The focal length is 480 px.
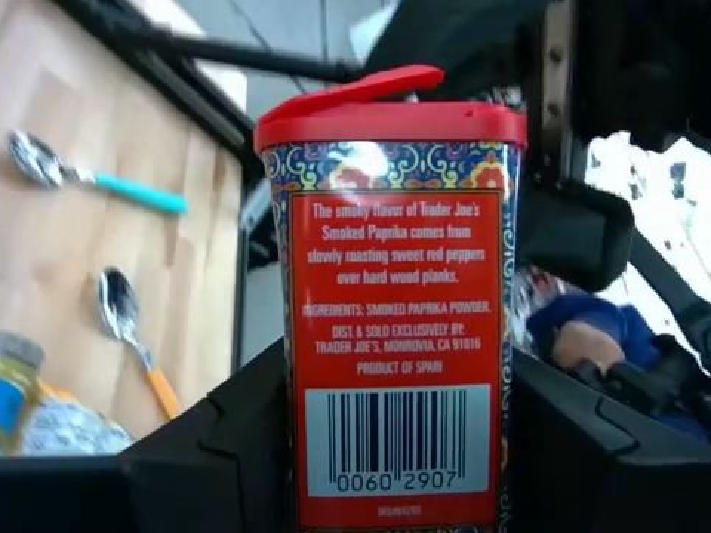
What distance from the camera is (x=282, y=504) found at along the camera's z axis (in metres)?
0.082

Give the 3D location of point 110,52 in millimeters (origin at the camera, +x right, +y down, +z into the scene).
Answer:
(-269, -235, 518)

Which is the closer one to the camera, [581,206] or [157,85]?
[581,206]

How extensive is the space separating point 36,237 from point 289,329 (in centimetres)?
39.4

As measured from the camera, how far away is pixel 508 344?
78mm

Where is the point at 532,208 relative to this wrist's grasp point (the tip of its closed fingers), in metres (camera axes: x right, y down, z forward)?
(0.060, -0.042, 0.076)

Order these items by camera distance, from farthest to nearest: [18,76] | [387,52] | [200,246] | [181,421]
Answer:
[200,246], [18,76], [387,52], [181,421]

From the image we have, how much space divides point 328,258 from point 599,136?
0.487ft

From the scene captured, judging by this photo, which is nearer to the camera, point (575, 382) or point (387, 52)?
point (575, 382)

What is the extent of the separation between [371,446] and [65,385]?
0.373 metres

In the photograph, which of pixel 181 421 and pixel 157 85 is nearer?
pixel 181 421

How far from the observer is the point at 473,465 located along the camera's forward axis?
0.077 metres

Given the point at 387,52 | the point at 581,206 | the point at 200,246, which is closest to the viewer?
the point at 387,52

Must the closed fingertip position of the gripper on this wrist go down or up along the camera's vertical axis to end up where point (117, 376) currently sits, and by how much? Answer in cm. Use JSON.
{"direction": "down", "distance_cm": 7.5}

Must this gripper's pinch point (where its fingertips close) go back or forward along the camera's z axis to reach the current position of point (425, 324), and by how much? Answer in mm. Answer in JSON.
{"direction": "back", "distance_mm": 35}

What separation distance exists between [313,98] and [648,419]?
6.8cm

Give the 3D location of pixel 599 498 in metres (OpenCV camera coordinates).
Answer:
(0.031, 0.030, 0.061)

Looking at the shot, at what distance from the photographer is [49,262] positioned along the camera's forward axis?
0.384 m

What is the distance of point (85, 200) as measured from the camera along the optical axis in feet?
1.420

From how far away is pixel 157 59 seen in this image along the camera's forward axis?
556mm

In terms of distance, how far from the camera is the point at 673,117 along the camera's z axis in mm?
162

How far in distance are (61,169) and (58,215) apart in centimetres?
4.4

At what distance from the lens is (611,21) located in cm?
14.8

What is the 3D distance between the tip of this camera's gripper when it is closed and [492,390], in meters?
0.036

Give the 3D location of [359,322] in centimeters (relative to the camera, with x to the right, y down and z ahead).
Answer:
(0.1, 0.9, 7.4)

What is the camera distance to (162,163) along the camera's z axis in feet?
1.768

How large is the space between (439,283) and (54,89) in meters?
0.497
